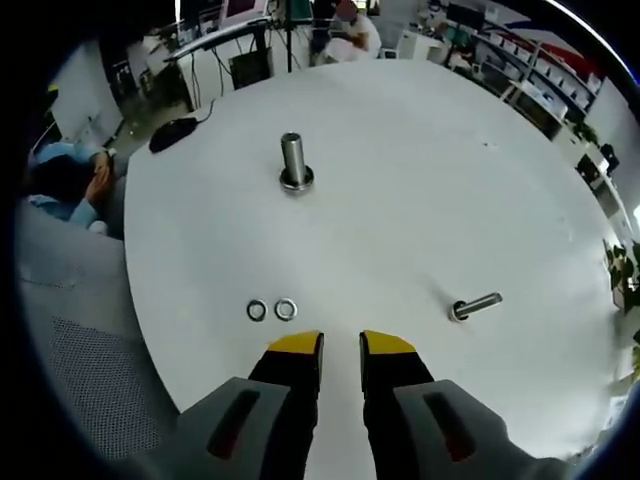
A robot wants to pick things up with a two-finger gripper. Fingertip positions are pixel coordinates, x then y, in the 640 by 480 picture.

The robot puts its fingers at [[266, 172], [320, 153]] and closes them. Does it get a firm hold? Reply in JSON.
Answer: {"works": true}

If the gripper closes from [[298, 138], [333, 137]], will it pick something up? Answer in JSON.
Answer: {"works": false, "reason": "misses"}

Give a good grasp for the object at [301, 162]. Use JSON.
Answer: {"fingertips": [[261, 168], [327, 158]]}

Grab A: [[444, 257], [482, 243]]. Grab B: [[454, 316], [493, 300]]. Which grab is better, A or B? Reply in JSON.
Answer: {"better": "B", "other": "misses"}

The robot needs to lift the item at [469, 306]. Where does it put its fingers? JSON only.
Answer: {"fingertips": [[465, 281], [480, 333]]}

